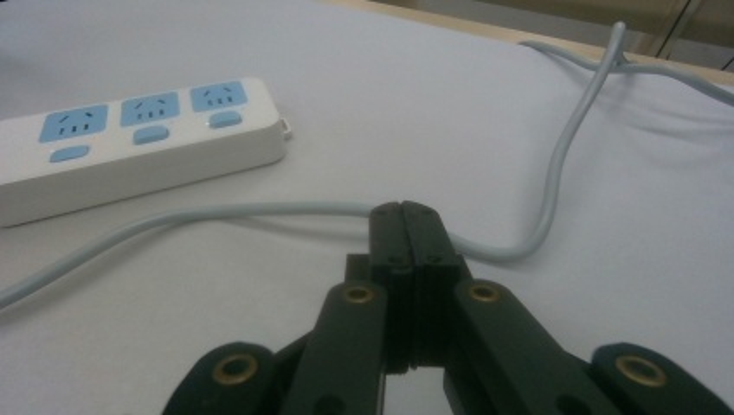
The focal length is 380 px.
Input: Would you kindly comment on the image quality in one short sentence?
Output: The image is somewhat soft and grainy, with muted lighting.
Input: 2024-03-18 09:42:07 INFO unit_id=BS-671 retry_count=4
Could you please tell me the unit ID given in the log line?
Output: The unit ID is BS-671.
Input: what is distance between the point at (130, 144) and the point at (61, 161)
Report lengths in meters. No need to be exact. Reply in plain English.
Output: That's roughly 0.03 metres.
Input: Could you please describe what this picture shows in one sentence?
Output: A dark robotic gripper points over a pale tabletop with a grey cable running across it and a white power strip with blue sockets at the left.
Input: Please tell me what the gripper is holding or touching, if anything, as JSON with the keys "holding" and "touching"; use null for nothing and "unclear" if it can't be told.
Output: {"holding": null, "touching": "unclear"}
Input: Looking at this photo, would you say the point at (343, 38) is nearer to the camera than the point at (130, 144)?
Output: nope
